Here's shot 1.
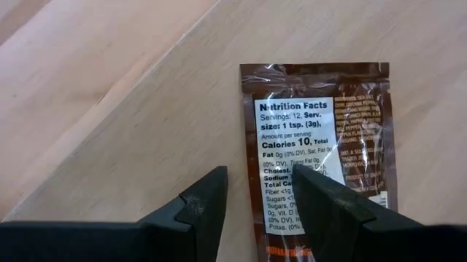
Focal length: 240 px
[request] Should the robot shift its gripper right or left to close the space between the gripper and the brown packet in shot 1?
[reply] right
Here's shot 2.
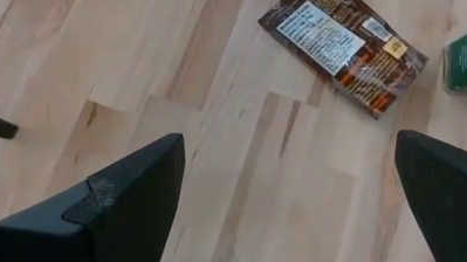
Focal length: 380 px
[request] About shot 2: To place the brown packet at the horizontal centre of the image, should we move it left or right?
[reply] left
